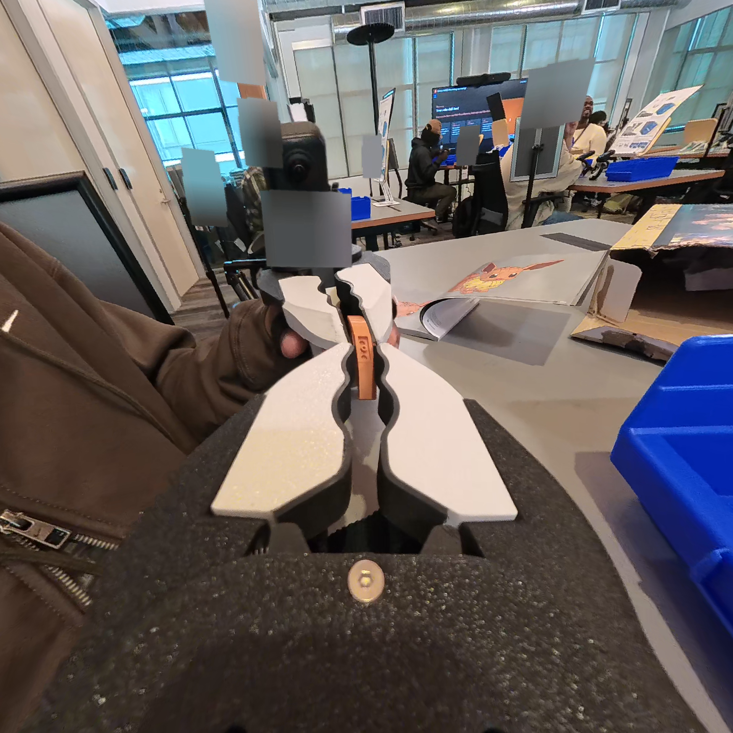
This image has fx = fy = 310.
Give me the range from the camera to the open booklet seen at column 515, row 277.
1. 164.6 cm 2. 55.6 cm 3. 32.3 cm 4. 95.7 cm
3.

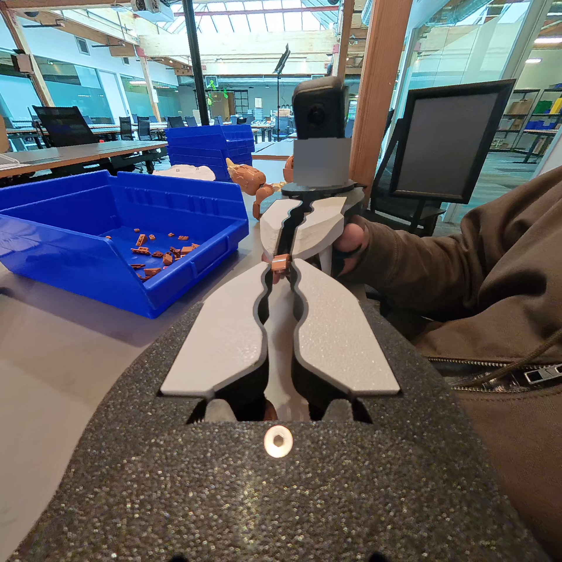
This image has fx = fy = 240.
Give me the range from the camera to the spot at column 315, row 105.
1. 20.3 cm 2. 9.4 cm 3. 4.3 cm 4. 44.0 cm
1.

